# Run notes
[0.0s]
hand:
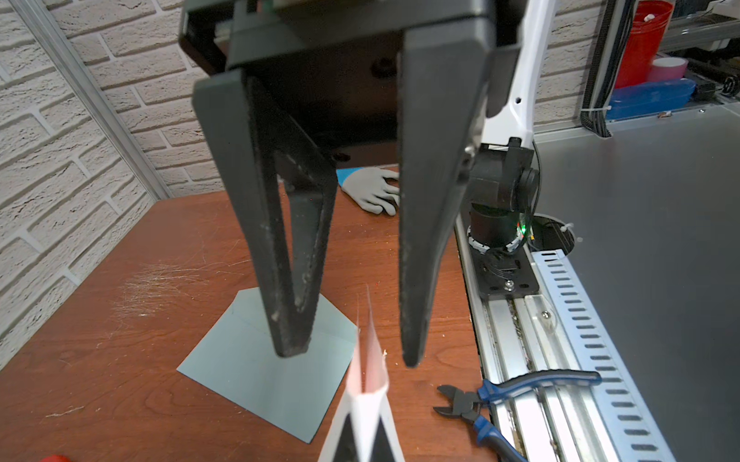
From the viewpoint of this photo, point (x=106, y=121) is 27.7 inches away.
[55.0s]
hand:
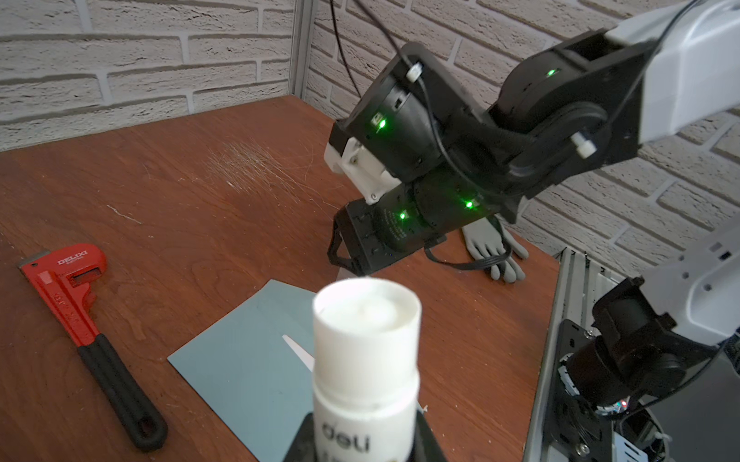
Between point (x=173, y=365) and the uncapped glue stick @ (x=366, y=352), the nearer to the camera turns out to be the uncapped glue stick @ (x=366, y=352).
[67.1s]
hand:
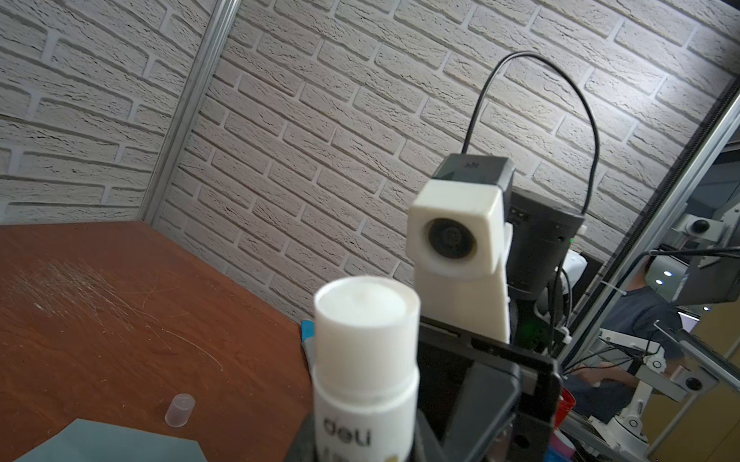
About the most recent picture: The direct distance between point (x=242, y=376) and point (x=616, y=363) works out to 29.8 inches.
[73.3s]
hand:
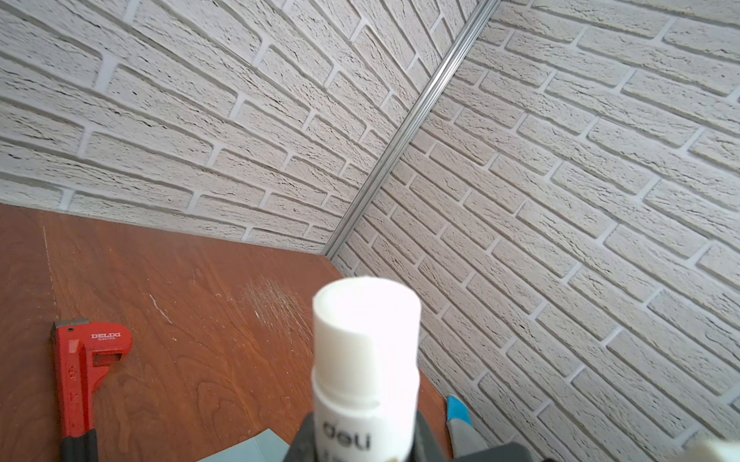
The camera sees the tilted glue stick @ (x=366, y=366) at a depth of 2.4 inches.
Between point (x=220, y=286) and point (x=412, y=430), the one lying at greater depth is point (x=220, y=286).
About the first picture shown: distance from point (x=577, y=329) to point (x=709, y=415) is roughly 4.4 inches
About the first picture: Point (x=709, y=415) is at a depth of 10.6 inches.
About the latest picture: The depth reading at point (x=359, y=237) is 36.0 inches.
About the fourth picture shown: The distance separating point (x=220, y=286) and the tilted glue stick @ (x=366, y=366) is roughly 20.5 inches.
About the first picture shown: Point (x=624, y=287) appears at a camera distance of 14.7 inches.
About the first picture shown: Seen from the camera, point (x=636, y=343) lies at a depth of 12.8 inches.
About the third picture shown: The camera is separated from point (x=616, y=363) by 26.0 inches.
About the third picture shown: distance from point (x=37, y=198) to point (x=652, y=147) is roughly 47.2 inches
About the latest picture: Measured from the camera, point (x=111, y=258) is 16.4 inches away.
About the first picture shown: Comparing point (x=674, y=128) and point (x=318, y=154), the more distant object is point (x=674, y=128).
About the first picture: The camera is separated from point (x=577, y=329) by 13.6 inches.
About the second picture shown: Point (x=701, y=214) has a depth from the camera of 20.4 inches.
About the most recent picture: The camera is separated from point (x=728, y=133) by 20.9 inches.
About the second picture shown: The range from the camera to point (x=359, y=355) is 2.4 inches.
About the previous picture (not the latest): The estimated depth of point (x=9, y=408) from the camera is 11.3 inches.
